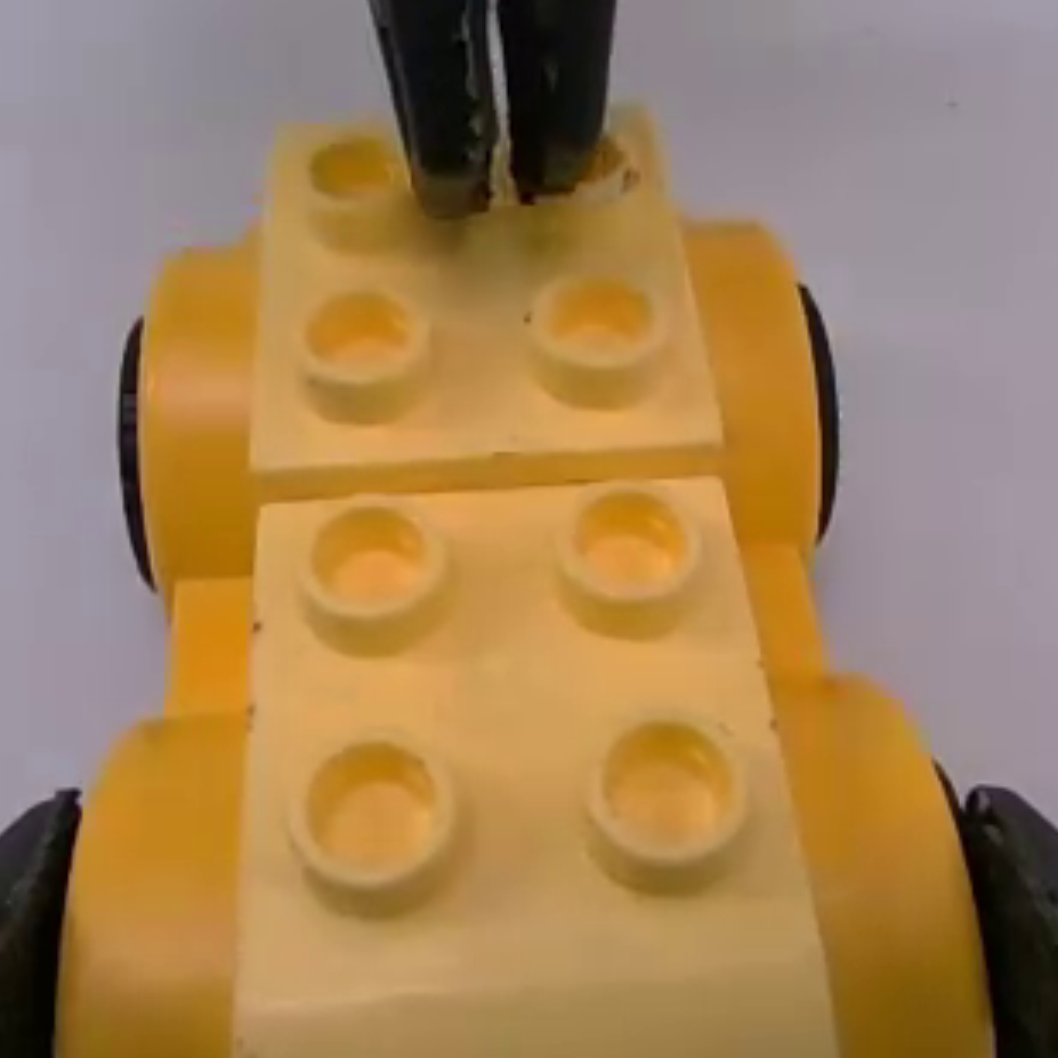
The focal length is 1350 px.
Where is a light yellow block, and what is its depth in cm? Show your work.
Pixel: (532, 960)
Opposite edges: (244, 835), (796, 835)
Size in pixels = 796 − 244 = 552 px
True size ≈ 3.3 cm
Depth = focal length × true size ÷ size in pixels = 1350 × 3.3 ÷ 552 = 8.1 cm
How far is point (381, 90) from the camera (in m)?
0.18
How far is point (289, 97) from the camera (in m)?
0.18
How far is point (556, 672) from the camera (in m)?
0.09
